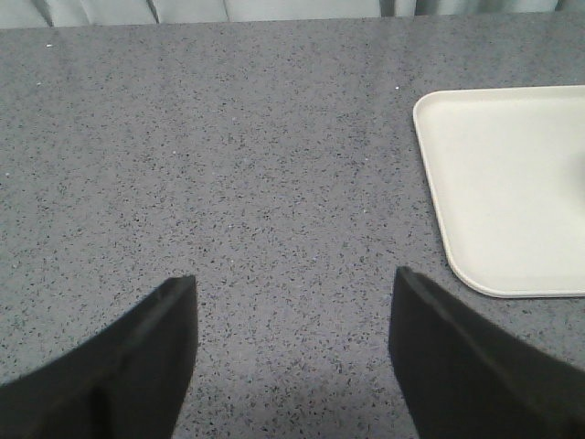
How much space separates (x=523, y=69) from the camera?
0.47 m

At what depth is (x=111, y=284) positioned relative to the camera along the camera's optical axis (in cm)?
33.8

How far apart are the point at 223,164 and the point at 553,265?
0.28m

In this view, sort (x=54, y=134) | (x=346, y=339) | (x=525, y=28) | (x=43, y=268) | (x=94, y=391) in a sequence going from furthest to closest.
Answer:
(x=525, y=28) → (x=54, y=134) → (x=43, y=268) → (x=346, y=339) → (x=94, y=391)

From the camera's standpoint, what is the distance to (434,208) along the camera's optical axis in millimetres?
367

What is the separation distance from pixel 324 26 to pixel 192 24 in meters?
0.16

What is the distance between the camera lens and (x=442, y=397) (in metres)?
0.09

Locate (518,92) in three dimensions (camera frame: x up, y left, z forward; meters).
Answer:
(0.102, -0.218, 0.436)

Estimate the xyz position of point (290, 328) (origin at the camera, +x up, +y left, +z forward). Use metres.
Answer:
(-0.090, 0.002, 0.310)

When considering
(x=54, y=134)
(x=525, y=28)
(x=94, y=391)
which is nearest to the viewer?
(x=94, y=391)

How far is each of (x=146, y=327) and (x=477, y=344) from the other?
60 mm

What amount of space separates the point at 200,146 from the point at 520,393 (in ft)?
1.27

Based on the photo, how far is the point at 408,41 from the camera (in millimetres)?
516

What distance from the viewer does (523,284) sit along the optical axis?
0.32 meters

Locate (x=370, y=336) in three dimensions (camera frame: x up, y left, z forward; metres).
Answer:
(-0.093, -0.052, 0.304)

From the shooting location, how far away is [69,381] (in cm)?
6.8

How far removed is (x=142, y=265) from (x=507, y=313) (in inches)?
10.53

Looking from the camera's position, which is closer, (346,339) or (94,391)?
(94,391)

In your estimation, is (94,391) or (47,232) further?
(47,232)

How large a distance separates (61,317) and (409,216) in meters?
0.27

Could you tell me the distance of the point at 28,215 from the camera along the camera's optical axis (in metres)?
0.38

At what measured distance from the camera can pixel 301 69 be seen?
0.49 meters

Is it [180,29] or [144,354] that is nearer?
[144,354]
